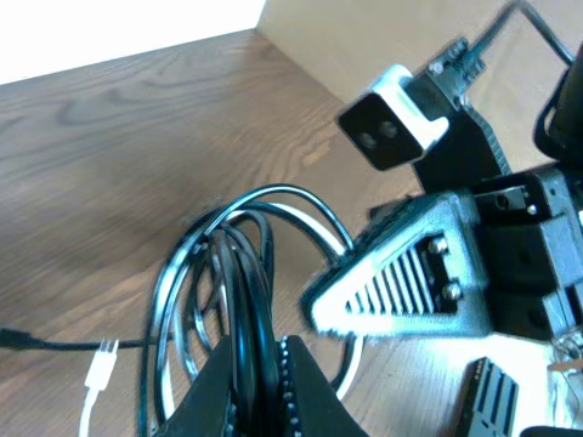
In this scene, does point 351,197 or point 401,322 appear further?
point 351,197

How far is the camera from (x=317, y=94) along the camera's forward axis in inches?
34.17

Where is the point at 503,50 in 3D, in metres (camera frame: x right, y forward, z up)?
(0.362, 0.698, 0.288)

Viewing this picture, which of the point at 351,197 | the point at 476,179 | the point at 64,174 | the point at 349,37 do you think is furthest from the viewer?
the point at 349,37

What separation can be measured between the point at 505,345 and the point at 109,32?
80.0 centimetres

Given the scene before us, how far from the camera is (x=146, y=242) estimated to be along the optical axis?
1.513 feet

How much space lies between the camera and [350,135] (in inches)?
8.38

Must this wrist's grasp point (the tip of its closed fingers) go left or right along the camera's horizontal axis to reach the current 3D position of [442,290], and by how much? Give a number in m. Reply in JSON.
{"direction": "right", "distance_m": 0.074}

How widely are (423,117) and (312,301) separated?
3.86 inches

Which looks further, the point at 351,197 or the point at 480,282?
the point at 351,197

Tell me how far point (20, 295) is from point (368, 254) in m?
0.357

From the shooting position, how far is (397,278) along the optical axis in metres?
0.172

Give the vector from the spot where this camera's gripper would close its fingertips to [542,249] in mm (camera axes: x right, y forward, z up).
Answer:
(106, 66, 22)

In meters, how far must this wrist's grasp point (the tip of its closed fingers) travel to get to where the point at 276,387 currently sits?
0.016

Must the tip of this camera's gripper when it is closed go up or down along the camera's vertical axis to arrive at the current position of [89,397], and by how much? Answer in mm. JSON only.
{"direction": "down", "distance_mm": 128}

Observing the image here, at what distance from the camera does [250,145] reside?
26.00 inches

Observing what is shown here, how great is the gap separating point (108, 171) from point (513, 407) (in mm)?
628

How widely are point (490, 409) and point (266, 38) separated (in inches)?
33.05

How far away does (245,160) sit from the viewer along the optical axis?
0.632 metres

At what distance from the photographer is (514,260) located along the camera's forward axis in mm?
172

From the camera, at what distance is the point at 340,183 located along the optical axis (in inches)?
27.96

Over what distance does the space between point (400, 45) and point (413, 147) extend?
678 millimetres

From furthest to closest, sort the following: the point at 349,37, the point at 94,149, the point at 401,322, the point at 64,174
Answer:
the point at 349,37 → the point at 94,149 → the point at 64,174 → the point at 401,322

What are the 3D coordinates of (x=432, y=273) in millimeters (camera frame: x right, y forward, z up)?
(62, 178, -24)

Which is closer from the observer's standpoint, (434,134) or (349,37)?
(434,134)

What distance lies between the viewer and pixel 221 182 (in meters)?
0.576

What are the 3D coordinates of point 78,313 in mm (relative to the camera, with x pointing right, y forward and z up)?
(-213, 378, -95)
